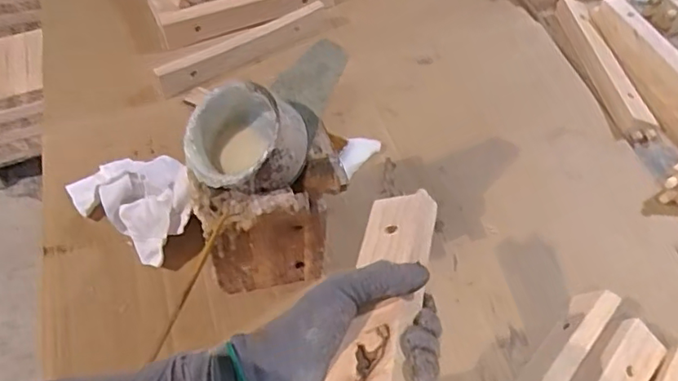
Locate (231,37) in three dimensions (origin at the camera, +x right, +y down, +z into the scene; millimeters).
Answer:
(-145, -206, 770)

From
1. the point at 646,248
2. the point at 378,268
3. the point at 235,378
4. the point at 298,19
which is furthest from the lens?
the point at 298,19

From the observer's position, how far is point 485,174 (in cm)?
65.4

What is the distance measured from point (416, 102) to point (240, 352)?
47.8 centimetres

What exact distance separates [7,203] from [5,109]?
0.288 meters

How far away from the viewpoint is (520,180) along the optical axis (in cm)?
64.4

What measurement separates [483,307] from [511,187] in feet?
0.504

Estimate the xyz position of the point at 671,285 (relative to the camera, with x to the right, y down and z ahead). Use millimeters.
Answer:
(322, 92, 574)

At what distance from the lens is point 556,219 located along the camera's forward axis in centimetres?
61.6

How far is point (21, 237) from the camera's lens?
1.473 m

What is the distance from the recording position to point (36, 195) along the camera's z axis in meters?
1.568

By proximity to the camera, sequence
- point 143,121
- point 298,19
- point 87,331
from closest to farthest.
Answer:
point 87,331 → point 143,121 → point 298,19

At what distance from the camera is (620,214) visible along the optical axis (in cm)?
62.2

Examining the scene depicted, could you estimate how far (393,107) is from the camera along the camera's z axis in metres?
0.722

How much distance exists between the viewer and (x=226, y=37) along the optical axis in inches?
30.38

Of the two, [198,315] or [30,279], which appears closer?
[198,315]

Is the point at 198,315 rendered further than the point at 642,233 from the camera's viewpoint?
No

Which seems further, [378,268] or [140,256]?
[140,256]

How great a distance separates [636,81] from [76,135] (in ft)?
2.197

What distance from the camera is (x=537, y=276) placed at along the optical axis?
0.576 meters

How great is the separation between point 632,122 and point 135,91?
1.944 feet

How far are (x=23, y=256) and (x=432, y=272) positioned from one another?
124.3 cm

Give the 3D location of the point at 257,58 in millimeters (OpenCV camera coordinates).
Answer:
(-107, -173, 748)
